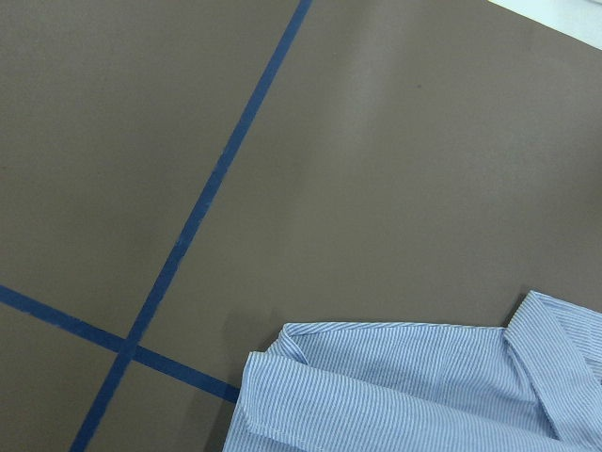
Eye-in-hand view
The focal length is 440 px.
[request] i need the depth for pixel column 105, row 395
I need it in m.
[reply] approximately 0.287 m
[request] Which sits further from the lens, pixel column 549, row 242 or pixel column 179, row 370?
[reply] pixel column 549, row 242
[request] need distance pixel column 61, row 197 to pixel column 549, row 242
I need it in m.
[reply] approximately 0.374 m
[request] What depth would a depth sensor at the camera report for pixel column 403, row 114, in m?
[reply] approximately 0.365 m
[request] Can you tell if pixel column 61, row 197 is more than 0.22 m away from the camera? True or false?
[reply] true
[request] How far off is pixel column 440, row 415 from whoever took this picture, in m?
[reply] approximately 0.284 m
[request] Can you measure pixel column 403, row 114 to pixel column 440, row 415, in m?
[reply] approximately 0.231 m
[request] What is the depth value of pixel column 196, row 348, in m?
[reply] approximately 0.300 m
